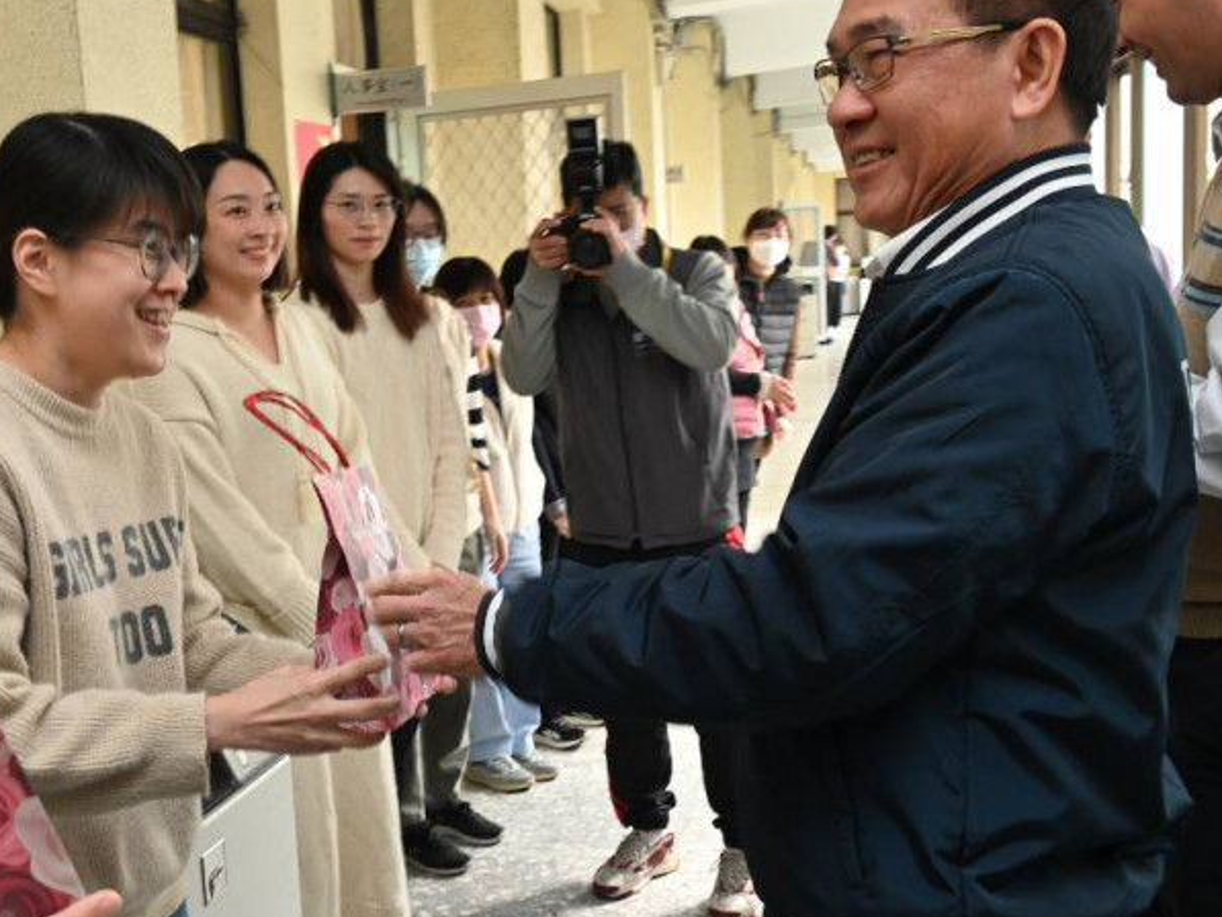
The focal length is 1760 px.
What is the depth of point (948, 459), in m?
1.394
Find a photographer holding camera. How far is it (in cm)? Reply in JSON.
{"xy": [633, 451], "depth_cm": 323.4}
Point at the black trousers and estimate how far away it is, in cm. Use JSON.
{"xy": [656, 735], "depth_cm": 330.9}
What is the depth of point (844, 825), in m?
1.481
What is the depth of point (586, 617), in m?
1.543
